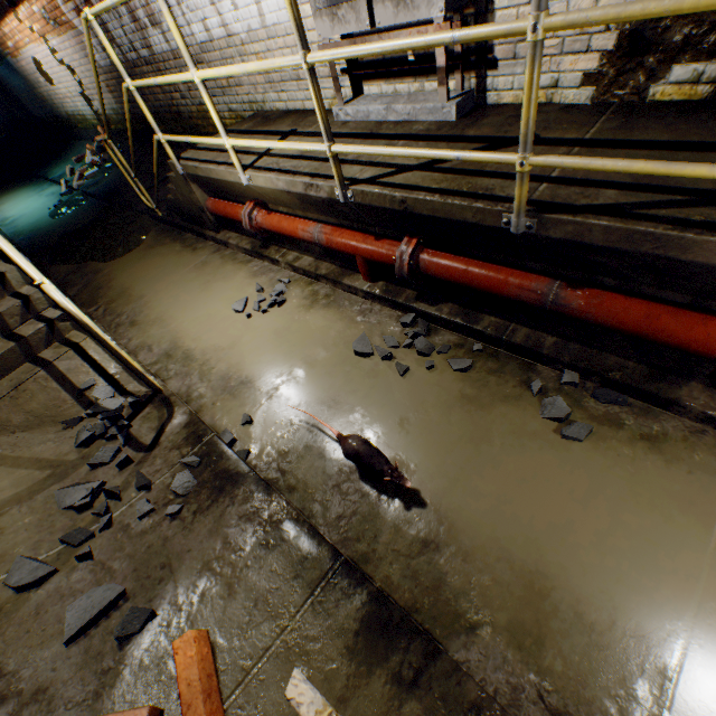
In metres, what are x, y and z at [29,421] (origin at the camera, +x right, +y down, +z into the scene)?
(-2.49, 0.48, 2.72)

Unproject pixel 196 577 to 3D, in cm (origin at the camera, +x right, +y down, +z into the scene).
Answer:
(-82, 112, 183)

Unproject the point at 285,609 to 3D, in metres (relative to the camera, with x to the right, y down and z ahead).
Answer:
(-0.34, 1.17, 1.67)

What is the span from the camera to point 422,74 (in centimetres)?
301

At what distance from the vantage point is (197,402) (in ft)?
9.47

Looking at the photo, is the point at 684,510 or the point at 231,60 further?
the point at 231,60

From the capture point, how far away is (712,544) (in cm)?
157

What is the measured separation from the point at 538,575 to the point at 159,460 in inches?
91.3

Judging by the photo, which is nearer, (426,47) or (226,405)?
(426,47)

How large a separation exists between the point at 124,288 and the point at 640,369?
5231mm

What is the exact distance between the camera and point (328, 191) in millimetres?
2648

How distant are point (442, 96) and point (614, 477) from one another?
2841 millimetres

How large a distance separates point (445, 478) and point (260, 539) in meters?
1.07

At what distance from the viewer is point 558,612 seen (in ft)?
5.06

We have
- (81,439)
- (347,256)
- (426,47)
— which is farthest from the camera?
(347,256)

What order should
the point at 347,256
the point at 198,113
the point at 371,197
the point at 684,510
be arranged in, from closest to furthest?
the point at 684,510, the point at 371,197, the point at 347,256, the point at 198,113

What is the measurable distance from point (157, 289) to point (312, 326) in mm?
2346

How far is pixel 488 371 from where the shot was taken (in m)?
2.41

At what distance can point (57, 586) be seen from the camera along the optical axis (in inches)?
71.1

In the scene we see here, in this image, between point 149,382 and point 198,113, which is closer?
point 149,382

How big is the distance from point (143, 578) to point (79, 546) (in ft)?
1.53

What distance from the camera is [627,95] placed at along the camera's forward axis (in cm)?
229

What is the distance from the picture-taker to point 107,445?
101 inches
